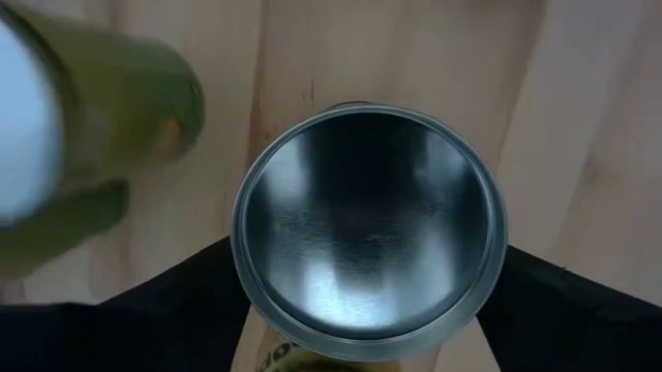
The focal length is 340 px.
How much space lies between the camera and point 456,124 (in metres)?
0.187

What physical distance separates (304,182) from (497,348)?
6.6 centimetres

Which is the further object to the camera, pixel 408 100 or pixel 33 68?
pixel 408 100

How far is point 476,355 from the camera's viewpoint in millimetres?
225

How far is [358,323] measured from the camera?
82 millimetres

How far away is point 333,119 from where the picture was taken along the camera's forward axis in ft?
0.269

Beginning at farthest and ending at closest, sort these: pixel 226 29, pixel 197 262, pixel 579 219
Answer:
pixel 579 219
pixel 226 29
pixel 197 262

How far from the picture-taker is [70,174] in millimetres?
104

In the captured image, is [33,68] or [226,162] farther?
[226,162]

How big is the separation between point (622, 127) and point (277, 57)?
197 millimetres

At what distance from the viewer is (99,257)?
20.3 cm

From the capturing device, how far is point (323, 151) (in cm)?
8.3

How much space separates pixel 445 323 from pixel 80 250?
0.218 meters

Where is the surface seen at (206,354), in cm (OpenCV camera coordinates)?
(-2.6, 3.5, 6.9)

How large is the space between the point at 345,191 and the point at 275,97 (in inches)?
4.56

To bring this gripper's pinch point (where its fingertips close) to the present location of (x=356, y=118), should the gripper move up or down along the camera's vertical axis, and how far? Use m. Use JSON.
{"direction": "up", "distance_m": 0.036}

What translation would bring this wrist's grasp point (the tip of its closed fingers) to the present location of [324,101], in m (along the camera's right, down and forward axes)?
(-0.015, -0.067, 0.073)

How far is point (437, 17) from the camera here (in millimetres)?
172

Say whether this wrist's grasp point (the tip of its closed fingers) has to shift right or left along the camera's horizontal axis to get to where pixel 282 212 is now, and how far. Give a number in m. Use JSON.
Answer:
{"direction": "left", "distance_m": 0.023}

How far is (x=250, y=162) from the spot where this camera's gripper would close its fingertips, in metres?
0.105

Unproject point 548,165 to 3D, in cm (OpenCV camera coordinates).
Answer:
(12.6, -1.4, 19.4)

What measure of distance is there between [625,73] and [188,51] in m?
0.236

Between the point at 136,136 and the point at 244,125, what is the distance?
61 millimetres

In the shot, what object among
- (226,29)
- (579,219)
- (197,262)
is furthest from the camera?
(579,219)

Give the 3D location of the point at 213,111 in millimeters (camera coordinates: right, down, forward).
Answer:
(-65, -43, 183)

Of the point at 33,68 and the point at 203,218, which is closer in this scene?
the point at 33,68

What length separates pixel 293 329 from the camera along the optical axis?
8.2cm
